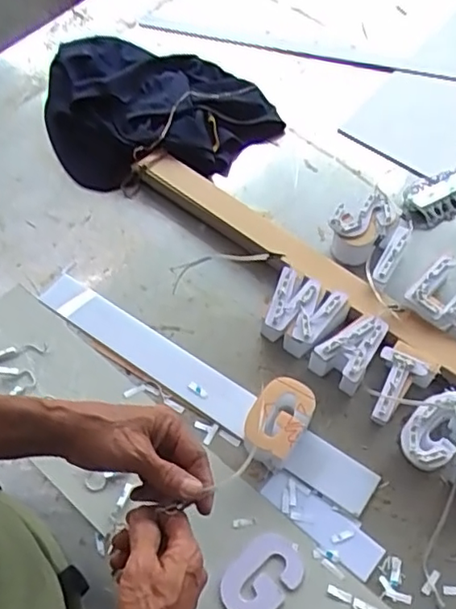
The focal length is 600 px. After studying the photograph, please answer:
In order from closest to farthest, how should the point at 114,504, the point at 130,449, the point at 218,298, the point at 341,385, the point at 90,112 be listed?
1. the point at 130,449
2. the point at 114,504
3. the point at 341,385
4. the point at 218,298
5. the point at 90,112

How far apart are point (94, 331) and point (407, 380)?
0.365 m

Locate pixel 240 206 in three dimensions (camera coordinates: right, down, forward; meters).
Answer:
(0.016, -0.129, 0.789)

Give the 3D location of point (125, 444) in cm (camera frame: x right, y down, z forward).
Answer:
(-8.4, 11.4, 47.9)

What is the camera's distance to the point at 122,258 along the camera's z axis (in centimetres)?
77.8

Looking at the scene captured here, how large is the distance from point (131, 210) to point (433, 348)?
428 mm

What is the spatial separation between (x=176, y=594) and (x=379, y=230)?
48.8cm

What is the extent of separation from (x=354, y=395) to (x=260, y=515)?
0.560 feet

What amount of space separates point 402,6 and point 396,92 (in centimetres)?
15.2

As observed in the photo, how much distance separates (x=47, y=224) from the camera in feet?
2.633

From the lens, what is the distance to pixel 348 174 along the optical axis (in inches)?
32.74

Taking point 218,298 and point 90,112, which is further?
point 90,112

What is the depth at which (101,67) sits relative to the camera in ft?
2.856

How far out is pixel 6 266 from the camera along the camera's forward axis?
0.772 m

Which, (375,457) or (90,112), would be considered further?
(90,112)

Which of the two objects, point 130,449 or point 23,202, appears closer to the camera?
point 130,449

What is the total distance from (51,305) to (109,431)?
302mm

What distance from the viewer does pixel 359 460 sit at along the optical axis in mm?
644

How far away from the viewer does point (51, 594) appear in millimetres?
430

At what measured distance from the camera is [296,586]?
578mm

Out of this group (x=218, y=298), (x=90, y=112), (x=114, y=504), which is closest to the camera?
(x=114, y=504)

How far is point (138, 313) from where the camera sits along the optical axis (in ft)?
2.421

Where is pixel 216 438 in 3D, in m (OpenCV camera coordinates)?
(-0.013, 0.148, 0.655)
